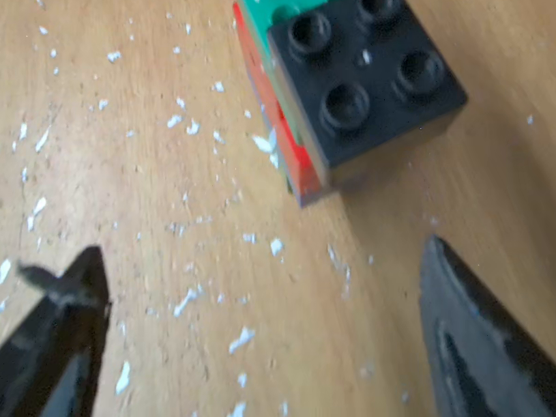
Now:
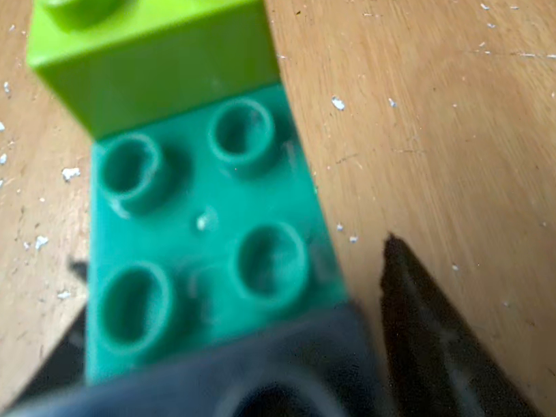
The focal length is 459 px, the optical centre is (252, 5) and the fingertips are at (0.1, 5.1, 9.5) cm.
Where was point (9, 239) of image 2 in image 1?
[76, 106]
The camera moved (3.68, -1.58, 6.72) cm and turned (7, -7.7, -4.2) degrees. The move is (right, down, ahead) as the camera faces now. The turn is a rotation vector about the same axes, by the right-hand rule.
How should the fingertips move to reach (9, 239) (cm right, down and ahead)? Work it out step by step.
Same point in image 1: (76, 106)
Lens distortion: small
Corrected for the turn = (76, 106) rotated by (-7, 7.7, 4.2) degrees = (130, 150)
Parallax in x = 130 - 9 = 121 px
Pixels from centre = 130 - 252 = -122 px
Depth = (focal length * move right - pixels from centre * move ahead) / parallax = (459 * 3.68 - (-122) * 6.72) / 121 = (1689.12 - (-819.84)) / 121 = 2508.96 / 121 = 20.7 cm
Right of the camera: about -11.0 cm
Down from the camera: about 9.9 cm
Offset = (right, down, depth) - fingertips = (-11.0, 9.9, 20.7) - (0.1, 5.1, 9.5) = (-11.1, 4.8, 11.2) cm
Between the fingers? no
